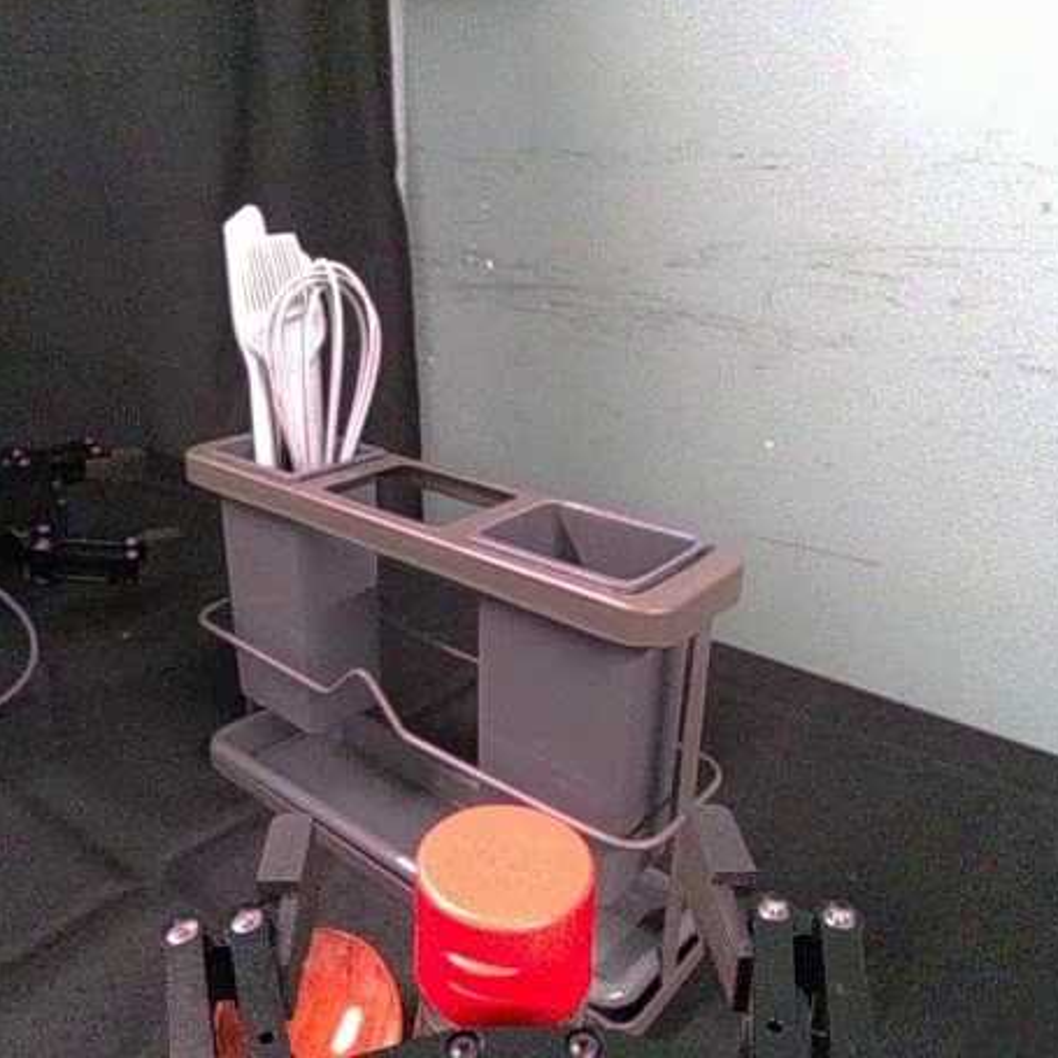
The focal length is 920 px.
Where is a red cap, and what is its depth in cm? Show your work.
Location: (503, 921)
Edge pixels: (415, 916), (596, 916)
Size in pixels = 596 − 415 = 181 px
Actual size ≈ 2.8 cm
Depth = focal length × actual size ÷ size in pixels = 920 × 2.8 ÷ 181 = 14.2 cm
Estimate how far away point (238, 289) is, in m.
0.38
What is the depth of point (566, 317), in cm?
92.0
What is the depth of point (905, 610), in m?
0.78
